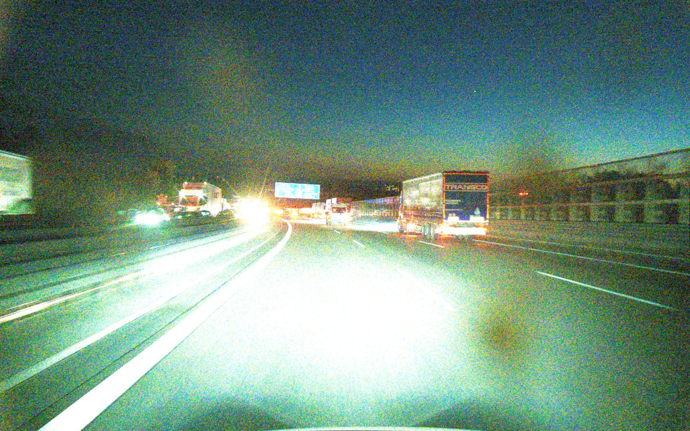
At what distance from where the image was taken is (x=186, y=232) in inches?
517

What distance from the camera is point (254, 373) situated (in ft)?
18.4

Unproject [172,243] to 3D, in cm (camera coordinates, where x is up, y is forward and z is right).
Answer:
(-61, 1190, -366)

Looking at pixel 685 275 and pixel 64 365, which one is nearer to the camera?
pixel 64 365

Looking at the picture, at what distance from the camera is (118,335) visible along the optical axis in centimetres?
711

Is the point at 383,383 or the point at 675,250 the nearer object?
the point at 383,383

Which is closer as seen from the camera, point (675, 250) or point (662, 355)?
point (662, 355)

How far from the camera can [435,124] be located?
30727 mm

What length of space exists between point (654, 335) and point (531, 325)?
5.01ft

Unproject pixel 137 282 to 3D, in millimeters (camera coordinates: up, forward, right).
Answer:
(-1279, 11081, -4078)

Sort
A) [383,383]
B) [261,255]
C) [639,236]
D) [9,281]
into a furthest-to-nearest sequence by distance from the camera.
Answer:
[639,236]
[261,255]
[9,281]
[383,383]

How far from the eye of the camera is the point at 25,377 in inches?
203

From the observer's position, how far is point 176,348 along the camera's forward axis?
21.6 ft

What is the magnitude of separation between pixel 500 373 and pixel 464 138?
2611 cm

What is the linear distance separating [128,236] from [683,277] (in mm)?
13047

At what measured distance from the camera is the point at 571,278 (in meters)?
14.0

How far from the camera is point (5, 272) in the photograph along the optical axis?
18.6 feet

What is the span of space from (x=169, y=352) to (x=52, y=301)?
1981 mm

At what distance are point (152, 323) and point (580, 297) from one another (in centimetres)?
754

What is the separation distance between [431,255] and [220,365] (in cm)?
1639

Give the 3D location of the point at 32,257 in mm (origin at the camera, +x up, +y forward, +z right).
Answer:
(-466, 6244, -3426)

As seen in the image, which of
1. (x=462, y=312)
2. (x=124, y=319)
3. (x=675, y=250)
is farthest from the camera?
(x=675, y=250)

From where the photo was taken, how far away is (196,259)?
53.0ft
